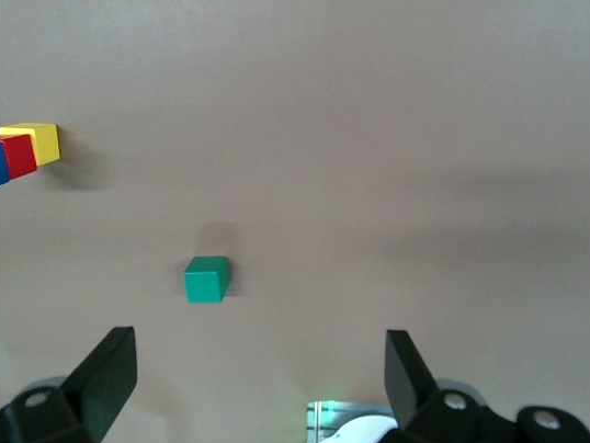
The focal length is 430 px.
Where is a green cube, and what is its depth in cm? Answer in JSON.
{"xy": [206, 276], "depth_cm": 58.4}
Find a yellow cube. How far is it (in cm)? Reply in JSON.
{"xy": [43, 134], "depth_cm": 56.4}
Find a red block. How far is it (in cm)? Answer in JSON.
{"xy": [19, 151], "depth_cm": 52.3}
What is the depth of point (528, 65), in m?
0.519
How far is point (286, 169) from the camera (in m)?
0.581
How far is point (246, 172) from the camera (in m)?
0.586
